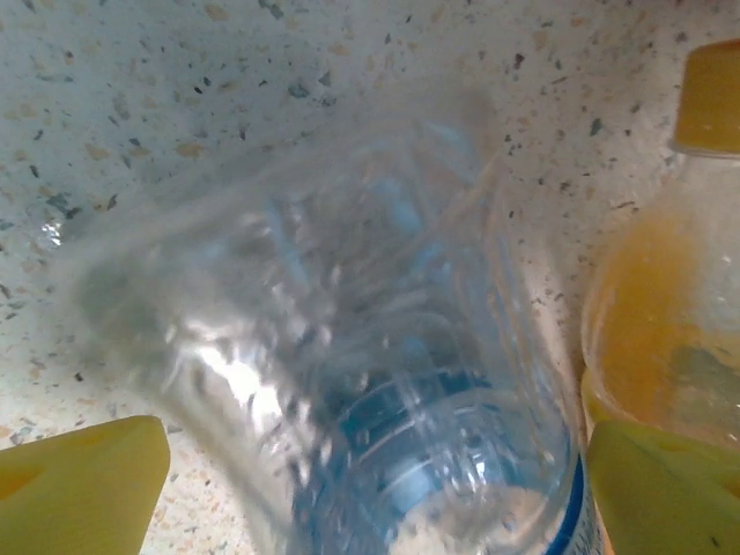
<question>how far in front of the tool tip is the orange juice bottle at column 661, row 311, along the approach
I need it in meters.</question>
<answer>0.047 meters</answer>
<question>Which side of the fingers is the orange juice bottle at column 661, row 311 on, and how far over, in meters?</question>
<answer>right 0.084 meters</answer>
